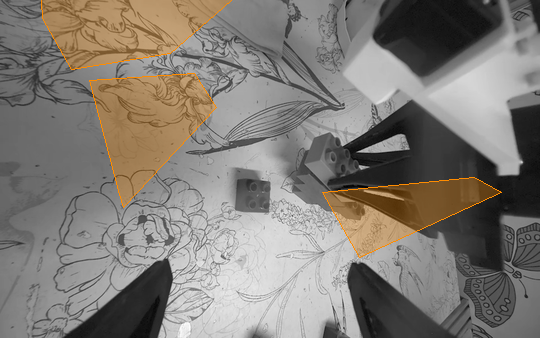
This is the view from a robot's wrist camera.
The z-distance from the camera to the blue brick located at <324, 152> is 16.6 centimetres.
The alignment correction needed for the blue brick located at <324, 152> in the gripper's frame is 5.6 centimetres to the right and 2.3 centimetres up.
